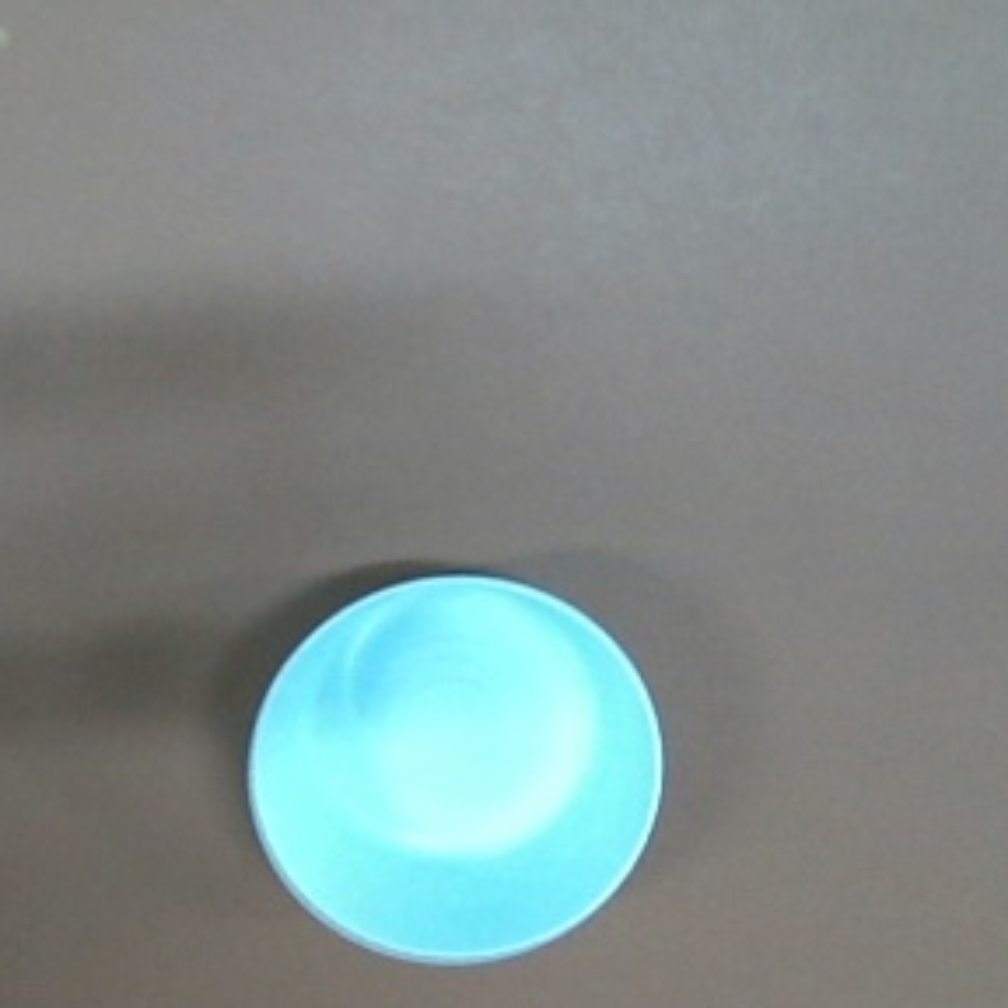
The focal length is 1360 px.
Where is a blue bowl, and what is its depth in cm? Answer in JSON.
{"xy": [456, 750], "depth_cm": 43.4}
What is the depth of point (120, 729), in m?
0.441
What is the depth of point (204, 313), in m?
0.410
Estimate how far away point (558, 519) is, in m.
0.423
